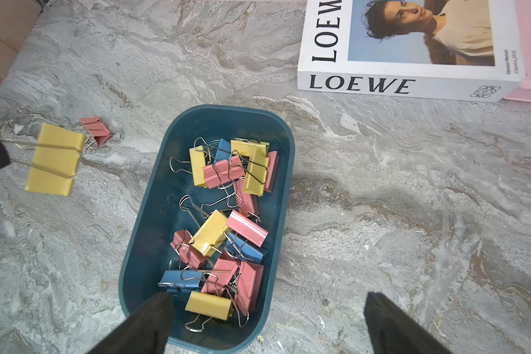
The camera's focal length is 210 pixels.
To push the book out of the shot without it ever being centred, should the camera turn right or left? Left
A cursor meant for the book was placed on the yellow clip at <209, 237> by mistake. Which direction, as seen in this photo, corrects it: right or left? Right
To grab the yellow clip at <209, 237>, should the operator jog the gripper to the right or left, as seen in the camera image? Left
